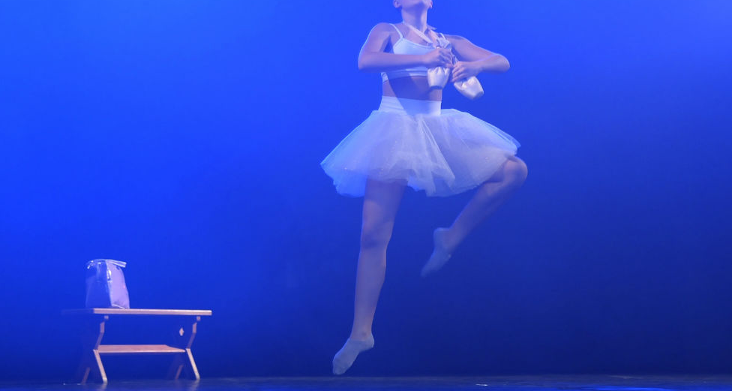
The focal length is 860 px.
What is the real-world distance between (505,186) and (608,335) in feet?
4.93

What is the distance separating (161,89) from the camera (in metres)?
3.98

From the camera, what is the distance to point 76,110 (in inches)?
153

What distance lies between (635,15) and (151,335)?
9.51ft

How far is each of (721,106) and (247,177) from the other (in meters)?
2.50

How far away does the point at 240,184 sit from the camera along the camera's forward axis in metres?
4.06

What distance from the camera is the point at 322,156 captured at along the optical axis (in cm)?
413

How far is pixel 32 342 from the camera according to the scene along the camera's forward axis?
3860 millimetres

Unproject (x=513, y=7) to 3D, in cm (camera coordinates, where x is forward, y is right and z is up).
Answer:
(432, 75, 96)

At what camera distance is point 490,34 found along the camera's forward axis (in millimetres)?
4264

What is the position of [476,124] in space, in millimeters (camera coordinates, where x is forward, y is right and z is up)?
(3289, 427, 272)

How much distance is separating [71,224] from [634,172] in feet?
9.08

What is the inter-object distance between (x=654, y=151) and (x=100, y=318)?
2.83m

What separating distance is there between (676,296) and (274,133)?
7.25 ft

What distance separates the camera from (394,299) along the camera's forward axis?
4.17 meters

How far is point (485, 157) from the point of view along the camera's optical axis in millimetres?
3174

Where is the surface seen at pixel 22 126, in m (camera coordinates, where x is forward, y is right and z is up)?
(3.82, -1.52, 0.31)

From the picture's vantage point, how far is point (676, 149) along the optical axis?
14.5 feet
